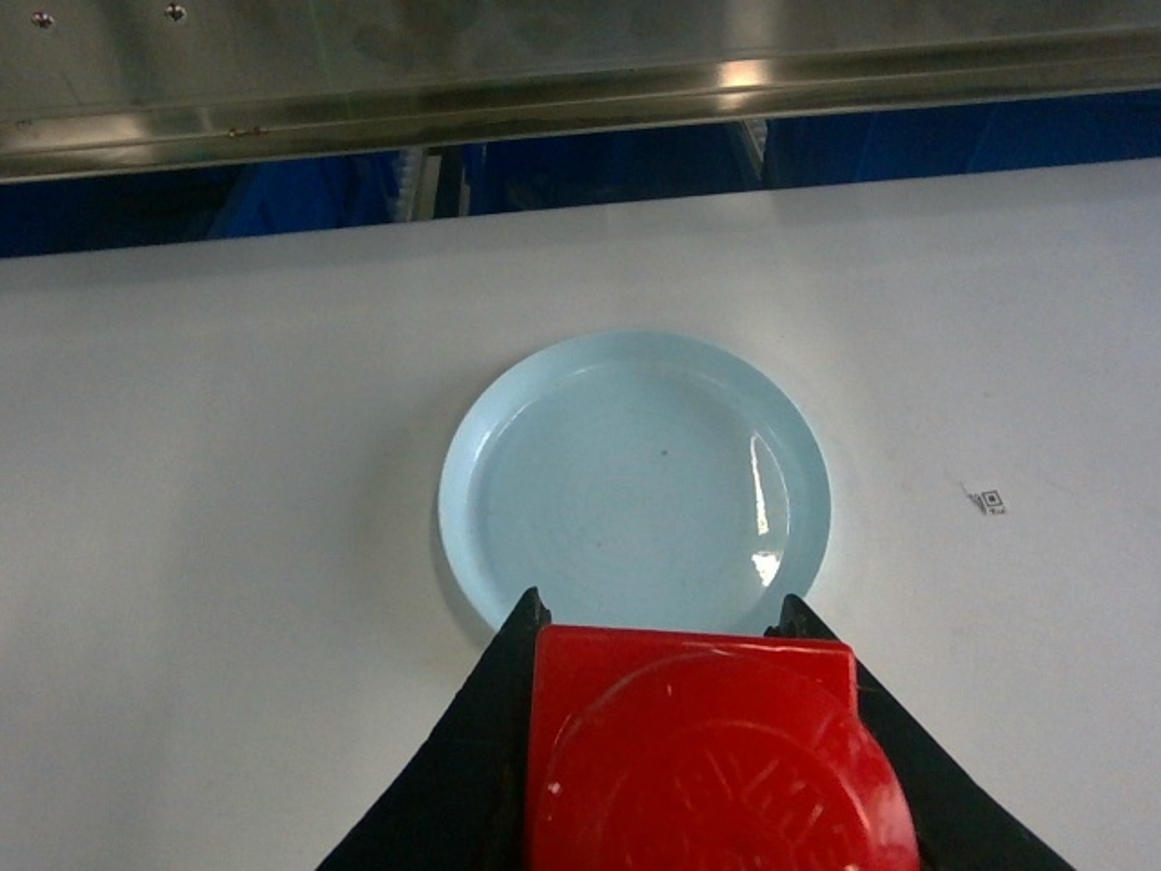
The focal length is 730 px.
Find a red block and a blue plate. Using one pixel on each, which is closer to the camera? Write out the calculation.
Red block: pixel (708, 752), depth ≈ 6.3 cm
Blue plate: pixel (635, 472), depth ≈ 36.4 cm
Depths: 6.3 < 36.4
Closer: red block
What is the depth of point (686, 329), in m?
0.41
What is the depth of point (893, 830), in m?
0.06
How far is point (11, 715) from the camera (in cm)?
31.5
